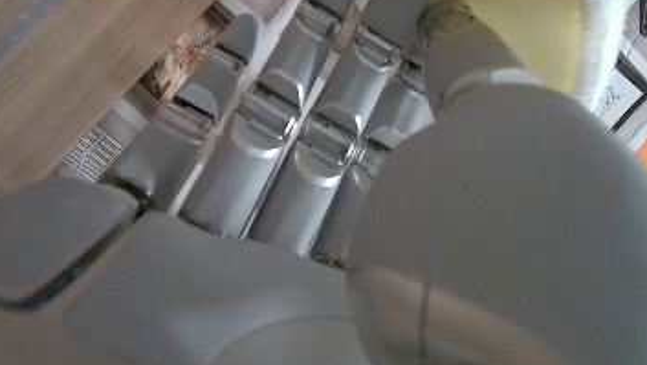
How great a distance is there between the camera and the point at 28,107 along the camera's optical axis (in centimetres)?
34.8

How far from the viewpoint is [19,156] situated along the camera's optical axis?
16.14 inches

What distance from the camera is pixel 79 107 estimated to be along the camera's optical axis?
0.433 m

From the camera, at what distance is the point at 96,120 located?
50.5 cm

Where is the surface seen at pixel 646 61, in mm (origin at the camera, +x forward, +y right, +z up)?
(571, 458, 161)

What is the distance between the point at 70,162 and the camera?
0.537 m

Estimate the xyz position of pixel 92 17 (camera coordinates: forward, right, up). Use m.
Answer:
(0.318, -0.188, 0.124)

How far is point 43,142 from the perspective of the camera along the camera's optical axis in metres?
0.429

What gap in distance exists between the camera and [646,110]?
1.914 feet

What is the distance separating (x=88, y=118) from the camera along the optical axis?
0.482 m

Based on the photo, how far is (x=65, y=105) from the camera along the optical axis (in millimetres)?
402

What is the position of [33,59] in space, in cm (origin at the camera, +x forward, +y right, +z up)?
(30.0, -22.1, 8.7)
